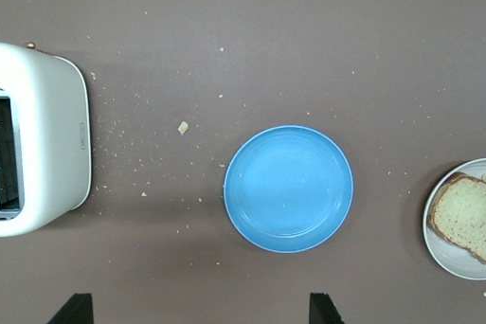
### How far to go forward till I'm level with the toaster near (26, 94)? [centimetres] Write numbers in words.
twenty-five centimetres

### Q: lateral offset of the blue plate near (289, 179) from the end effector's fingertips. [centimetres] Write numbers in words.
eleven centimetres right

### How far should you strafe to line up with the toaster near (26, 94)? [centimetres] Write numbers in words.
twenty-one centimetres left

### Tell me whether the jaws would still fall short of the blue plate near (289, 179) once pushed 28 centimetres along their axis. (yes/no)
yes

